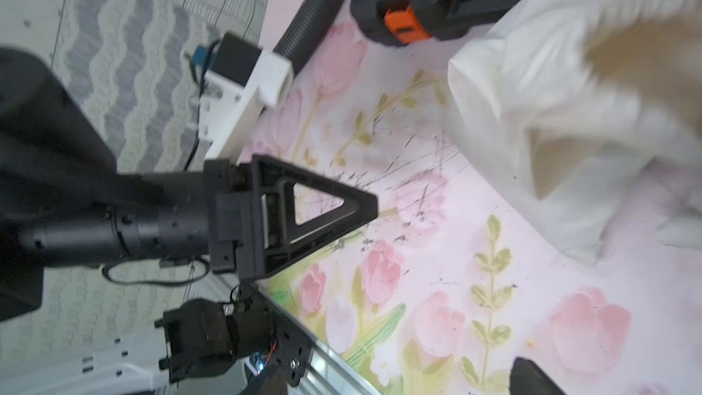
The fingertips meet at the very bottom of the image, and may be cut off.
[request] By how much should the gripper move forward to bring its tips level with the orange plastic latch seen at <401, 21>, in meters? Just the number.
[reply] 0.313
